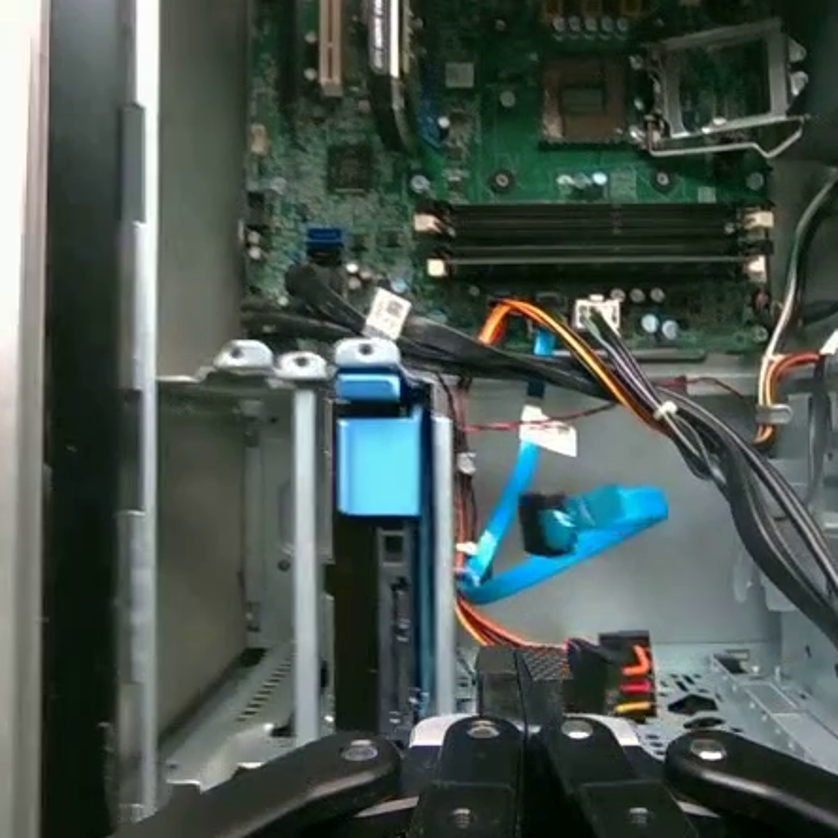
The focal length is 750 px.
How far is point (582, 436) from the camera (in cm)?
36.2
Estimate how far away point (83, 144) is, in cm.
19.2
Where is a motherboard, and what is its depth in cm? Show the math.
Position in the image: (536, 116)
Edges: (249, 136), (780, 146)
Span in the image = √((780 − 249)² + (146 − 136)²) = 531 px
Real span ≈ 24.2 cm
Depth = focal length × real span ÷ span in the image = 750 × 24.2 ÷ 531 = 34.2 cm
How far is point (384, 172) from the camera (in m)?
0.35
